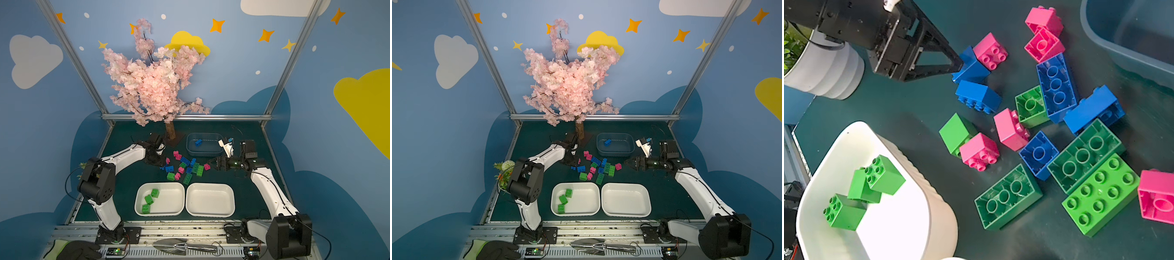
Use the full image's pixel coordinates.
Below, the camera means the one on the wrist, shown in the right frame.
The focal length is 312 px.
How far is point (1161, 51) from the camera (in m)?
0.294
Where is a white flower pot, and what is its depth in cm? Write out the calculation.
Position in the image: (828, 73)
Endpoints: (799, 57), (860, 80)
Size in the image = sqrt((860 - 799)^2 + (80 - 57)^2) = 65 px
Real size ≈ 11.0 cm
Depth = focal length * real size / size in the image = 312 * 11.0 / 65 = 52.8 cm
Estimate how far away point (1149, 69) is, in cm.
25.2
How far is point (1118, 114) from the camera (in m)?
0.291
